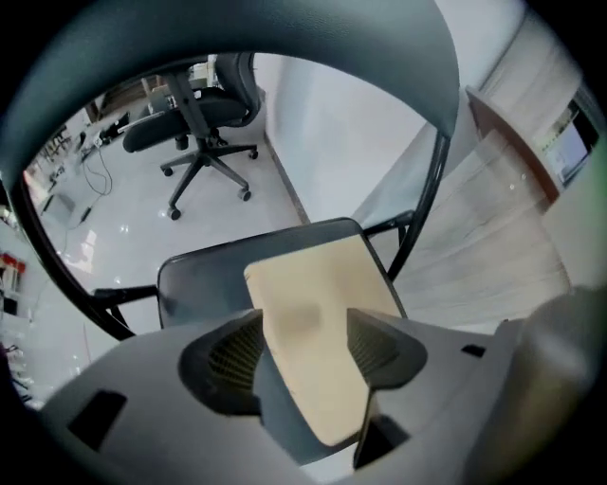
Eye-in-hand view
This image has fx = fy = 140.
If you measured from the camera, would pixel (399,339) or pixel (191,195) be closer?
Pixel (399,339) sits closer.
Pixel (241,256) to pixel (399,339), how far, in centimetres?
Looks like 19.9 cm.
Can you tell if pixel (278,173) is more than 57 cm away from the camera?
yes
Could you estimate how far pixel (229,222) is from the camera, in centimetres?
67.0 cm or so.
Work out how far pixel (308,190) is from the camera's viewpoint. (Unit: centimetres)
Roughly 59.2 cm.
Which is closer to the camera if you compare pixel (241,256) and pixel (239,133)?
The closer one is pixel (241,256).
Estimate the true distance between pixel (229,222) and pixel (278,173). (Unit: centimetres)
I'd say 43.8 cm.
